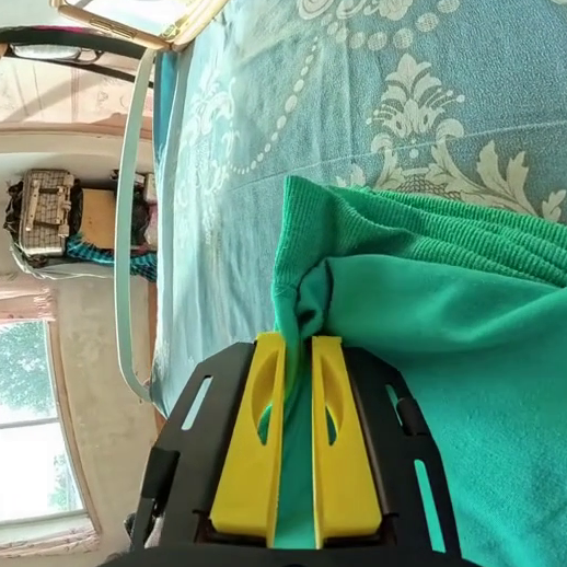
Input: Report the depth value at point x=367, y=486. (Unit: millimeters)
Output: 59 mm
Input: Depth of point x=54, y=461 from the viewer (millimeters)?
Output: 2205 mm
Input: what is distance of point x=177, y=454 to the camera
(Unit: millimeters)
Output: 67 mm
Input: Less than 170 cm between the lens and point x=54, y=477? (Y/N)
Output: N
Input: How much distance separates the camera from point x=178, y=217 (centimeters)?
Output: 54.3 cm
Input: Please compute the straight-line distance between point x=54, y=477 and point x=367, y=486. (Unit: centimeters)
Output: 370.1 cm
